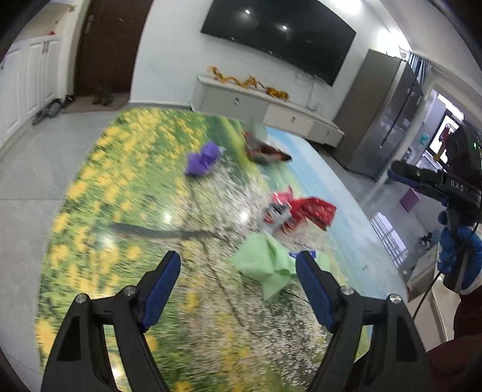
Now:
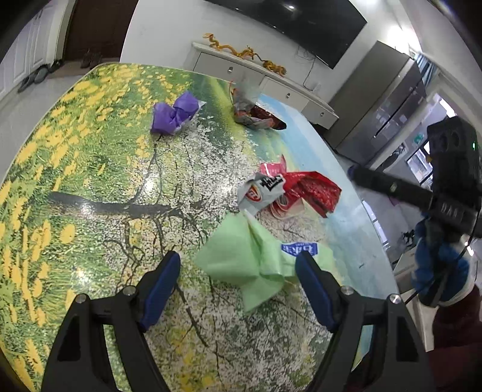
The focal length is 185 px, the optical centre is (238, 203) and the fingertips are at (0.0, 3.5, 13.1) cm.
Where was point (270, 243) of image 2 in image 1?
[281, 251]
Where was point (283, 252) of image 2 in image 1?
[291, 257]
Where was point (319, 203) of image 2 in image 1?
[319, 220]
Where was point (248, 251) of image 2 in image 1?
[266, 257]
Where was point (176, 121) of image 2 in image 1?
[205, 165]
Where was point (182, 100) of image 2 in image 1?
[207, 149]
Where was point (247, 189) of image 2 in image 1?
[264, 215]
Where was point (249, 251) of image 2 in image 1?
[266, 257]
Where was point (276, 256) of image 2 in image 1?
[285, 260]
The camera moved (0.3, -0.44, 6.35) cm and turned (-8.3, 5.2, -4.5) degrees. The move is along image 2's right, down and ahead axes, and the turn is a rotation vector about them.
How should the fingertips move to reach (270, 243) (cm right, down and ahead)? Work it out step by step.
Same point in image 1: (281, 251)
Lens distortion: too large to triangulate
Depth: about 11.9 cm
Right of the camera = (x - centre x) * depth / focal length = (270 - 238) * 11.9 / 185 = 2.1 cm
Down from the camera = (y - centre y) * depth / focal length = (243 - 203) * 11.9 / 185 = 2.6 cm
From the fingertips = (right, down, depth) - fingertips = (2.1, 2.6, 11.9) - (0.0, 3.5, 13.1) = (2.1, -0.9, -1.2) cm
Would the fingertips close on that exact spot? maybe
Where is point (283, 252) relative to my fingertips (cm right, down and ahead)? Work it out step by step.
Same point in image 1: (291, 257)
Lens distortion: too large to triangulate
Depth: about 12.1 cm
Right of the camera: about 3.1 cm
Down from the camera: about 3.3 cm
From the fingertips = (right, down, depth) - fingertips = (3.1, 3.3, 12.1) - (0.0, 3.5, 13.1) = (3.1, -0.2, -1.0) cm
Would the fingertips close on that exact spot? maybe
